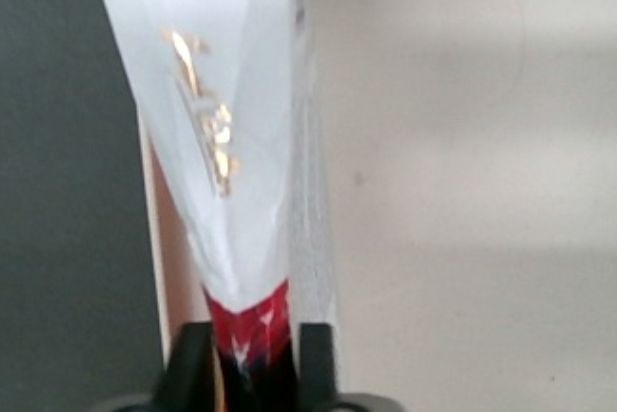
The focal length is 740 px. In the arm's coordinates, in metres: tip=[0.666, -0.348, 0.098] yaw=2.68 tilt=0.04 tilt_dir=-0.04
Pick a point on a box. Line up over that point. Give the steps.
Box: pixel (200, 54)
Going straight down, the gripper lands at: (246, 357)
Gap right in the image ≈ -0.003 m
Gap up in the image ≈ 0.070 m
Image right, in the arm's axes = (cos(yaw), sin(yaw)) = (cos(2.68), sin(2.68)) = (-0.895, 0.445)
Image up, in the arm's axes = (-sin(yaw), cos(yaw)) = (-0.445, -0.895)
Move = gap right × image right + gap up × image up = -0.003 × (-0.895, 0.445) + 0.070 × (-0.445, -0.895) = (-0.028, -0.064) m
Target = tip + move = (0.666, -0.348) + (-0.028, -0.064) = (0.638, -0.412) m
Distance to move = √((-0.028)² + (-0.064)²) = 0.070 m
Already lined up (within 0.02 m)? 0.070 ≥ 0.02, so no
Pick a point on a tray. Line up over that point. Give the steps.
Tray: pixel (600, 130)
Going straight down, the gripper lands at: (246, 357)
Gap right in the image ≈ 0.103 m
Gap up in the image ≈ 0.037 m
Image right, in the arm's axes = (cos(yaw), sin(yaw)) = (cos(2.68), sin(2.68)) = (-0.895, 0.445)
Image up, in the arm's axes = (-sin(yaw), cos(yaw)) = (-0.445, -0.895)
Move = gap right × image right + gap up × image up = 0.103 × (-0.895, 0.445) + 0.037 × (-0.445, -0.895) = (-0.109, 0.013) m
Target = tip + move = (0.666, -0.348) + (-0.109, 0.013) = (0.557, -0.335) m
Distance to move = √((-0.109)² + 0.013²) = 0.110 m
Already lined up (within 0.02 m)? 0.110 ≥ 0.02, so no
